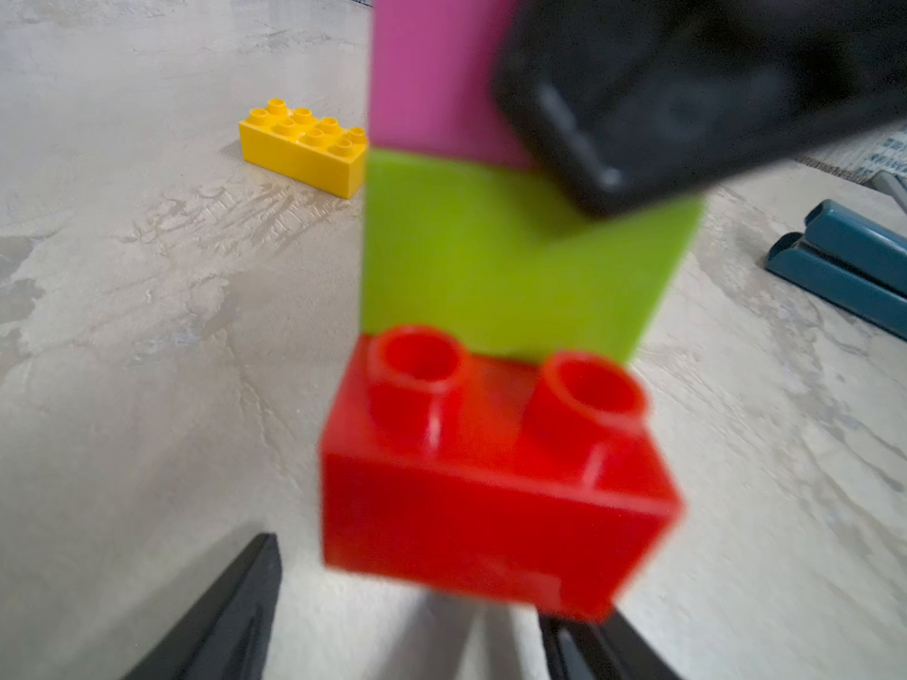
> For pointing straight at the yellow brick at (303, 147), is the needed shift up or down in the camera frame?
up
> Forward gap along the gripper's pointing direction between gripper tips and the yellow brick at (303, 147)?
about 154 mm
> Horizontal alignment with the yellow brick at (303, 147) requires moving which way, left or right?
left
